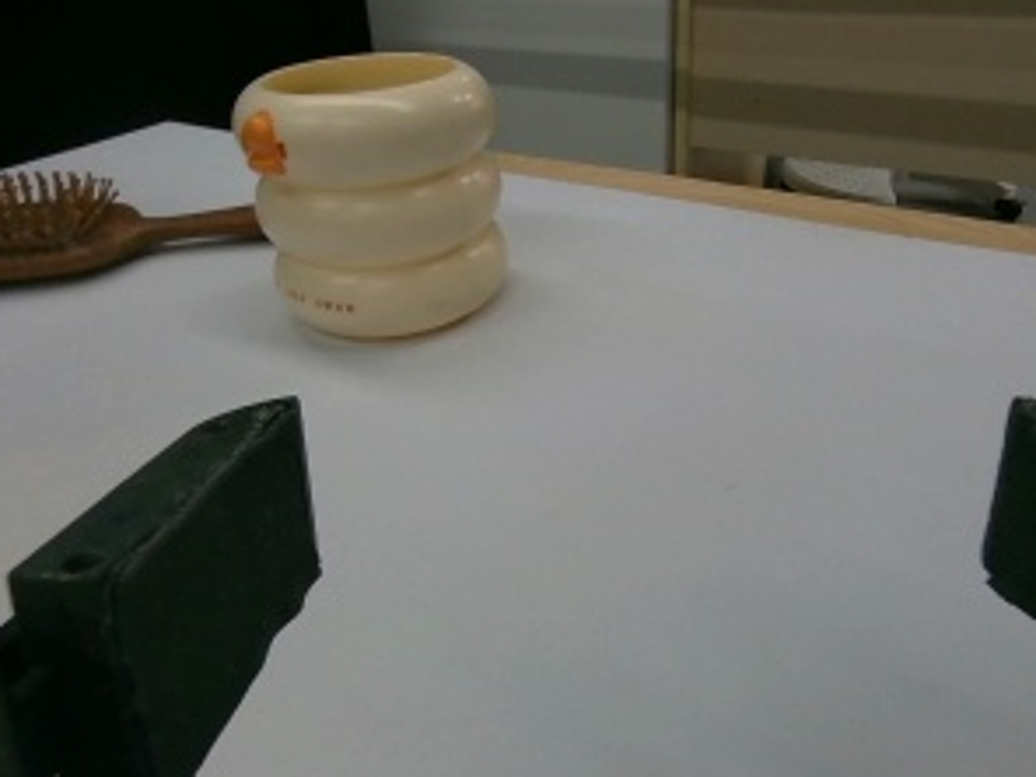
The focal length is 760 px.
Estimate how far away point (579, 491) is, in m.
0.239
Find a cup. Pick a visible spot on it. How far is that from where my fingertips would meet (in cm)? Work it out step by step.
Where the fingertips would meet: pixel (639, 425), depth ≈ 11.2 cm
Cup: pixel (372, 197), depth ≈ 28.7 cm
Forward = object depth − fingertip depth = 28.7 − 11.2 = 17.5 cm
Right of the fingertips ≈ -8.7 cm
Down from the fingertips ≈ -7.6 cm
Straight-line distance = √(forward² + right² + down²) = √(17.5² + (-8.7)² + (-7.6)²) = 21.0 cm
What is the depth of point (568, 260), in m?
0.384
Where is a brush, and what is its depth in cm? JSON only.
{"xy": [5, 229], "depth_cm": 38.3}
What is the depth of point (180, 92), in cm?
145.0
